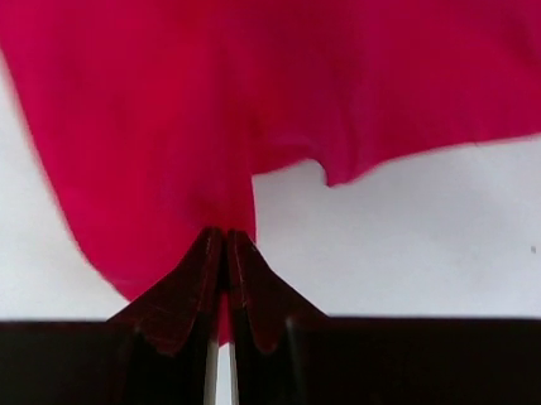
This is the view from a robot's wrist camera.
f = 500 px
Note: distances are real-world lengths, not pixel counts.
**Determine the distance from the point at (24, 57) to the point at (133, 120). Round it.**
It's about 0.04 m.

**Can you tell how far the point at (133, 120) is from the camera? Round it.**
0.16 m or so.

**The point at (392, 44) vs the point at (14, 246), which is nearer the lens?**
Going with the point at (392, 44).

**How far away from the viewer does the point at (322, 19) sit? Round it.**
The camera is 0.15 m from the point at (322, 19).

